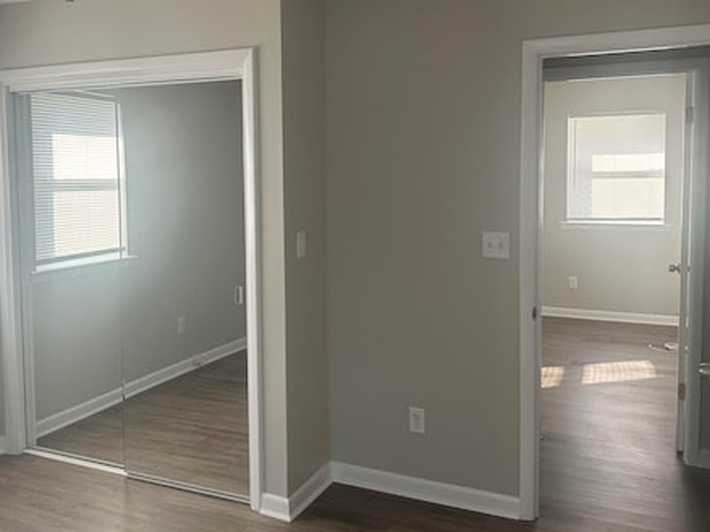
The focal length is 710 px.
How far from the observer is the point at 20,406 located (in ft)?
12.7

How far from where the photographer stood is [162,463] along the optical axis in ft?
11.9

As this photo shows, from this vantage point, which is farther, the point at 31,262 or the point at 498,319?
the point at 31,262

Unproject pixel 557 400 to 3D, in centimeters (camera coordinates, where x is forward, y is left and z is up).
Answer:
(486, -133, -88)

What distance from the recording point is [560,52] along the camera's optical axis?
2979 mm

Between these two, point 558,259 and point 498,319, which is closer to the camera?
point 498,319

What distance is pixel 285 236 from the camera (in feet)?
10.1

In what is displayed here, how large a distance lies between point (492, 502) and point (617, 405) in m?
1.80

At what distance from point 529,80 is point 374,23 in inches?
29.9

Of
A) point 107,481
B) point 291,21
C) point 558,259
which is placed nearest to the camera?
point 291,21

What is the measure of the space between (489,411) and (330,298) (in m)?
0.89

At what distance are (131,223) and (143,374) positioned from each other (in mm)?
814

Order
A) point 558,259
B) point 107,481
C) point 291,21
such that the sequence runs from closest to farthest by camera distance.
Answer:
point 291,21
point 107,481
point 558,259

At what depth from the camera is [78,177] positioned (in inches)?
146

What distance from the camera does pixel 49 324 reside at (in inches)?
155

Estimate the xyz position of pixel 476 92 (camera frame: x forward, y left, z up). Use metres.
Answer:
(3.11, -0.53, 0.76)

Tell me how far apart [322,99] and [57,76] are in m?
1.38

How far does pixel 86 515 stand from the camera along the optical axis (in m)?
3.22

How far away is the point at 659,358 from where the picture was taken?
19.4ft

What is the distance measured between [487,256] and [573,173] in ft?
14.7

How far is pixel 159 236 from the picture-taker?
3.60m

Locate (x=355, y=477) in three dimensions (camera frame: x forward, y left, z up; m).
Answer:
(3.56, 0.00, -1.03)
